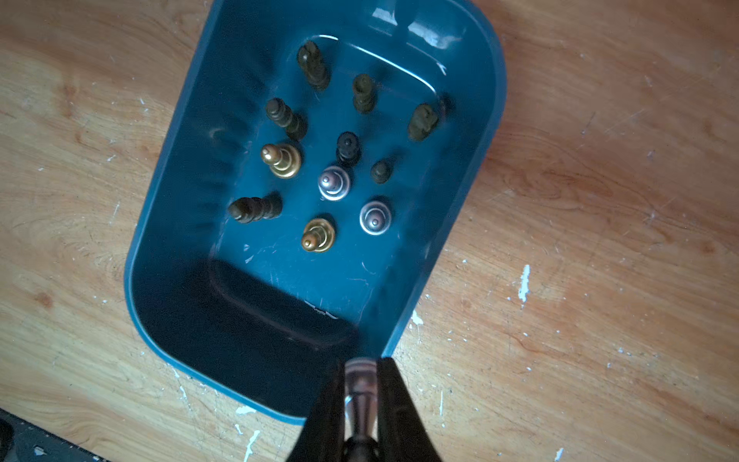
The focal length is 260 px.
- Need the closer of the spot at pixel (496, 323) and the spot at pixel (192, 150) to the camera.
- The spot at pixel (192, 150)
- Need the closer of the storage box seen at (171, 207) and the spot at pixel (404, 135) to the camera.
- The storage box seen at (171, 207)
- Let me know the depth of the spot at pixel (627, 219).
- 0.198 m
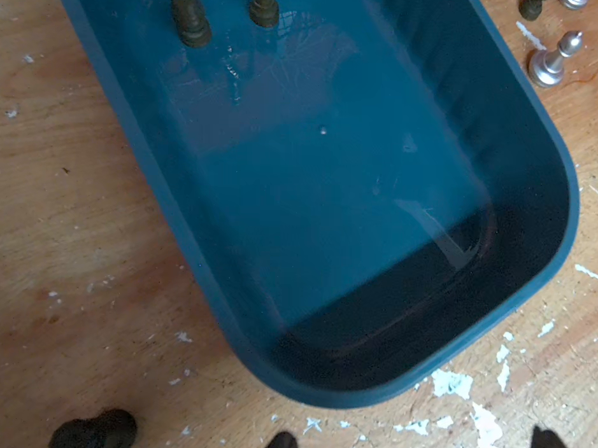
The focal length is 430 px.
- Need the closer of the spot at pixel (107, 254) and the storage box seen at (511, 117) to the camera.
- The storage box seen at (511, 117)
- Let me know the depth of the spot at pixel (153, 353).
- 0.216 m
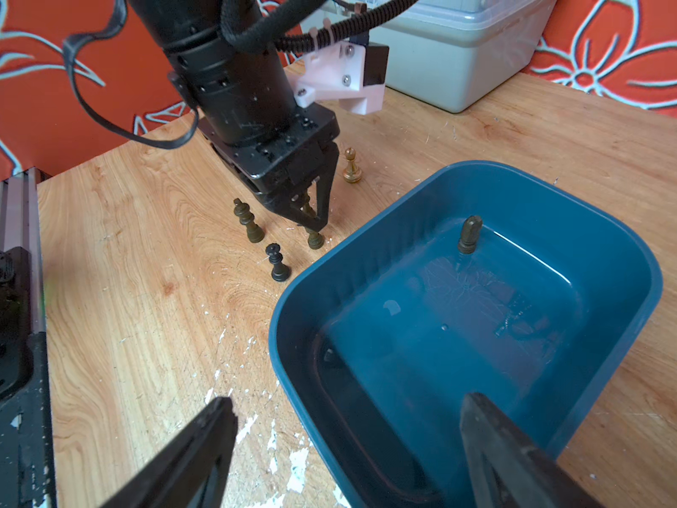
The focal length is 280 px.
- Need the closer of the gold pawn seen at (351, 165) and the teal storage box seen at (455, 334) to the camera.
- The teal storage box
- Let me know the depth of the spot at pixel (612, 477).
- 0.174 m
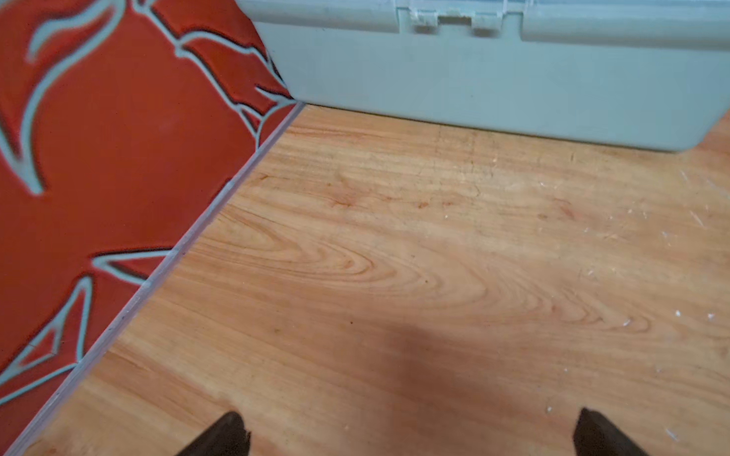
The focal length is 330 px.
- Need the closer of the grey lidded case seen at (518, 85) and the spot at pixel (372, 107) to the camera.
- The grey lidded case seen at (518, 85)
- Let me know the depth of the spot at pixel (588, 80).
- 0.226 m
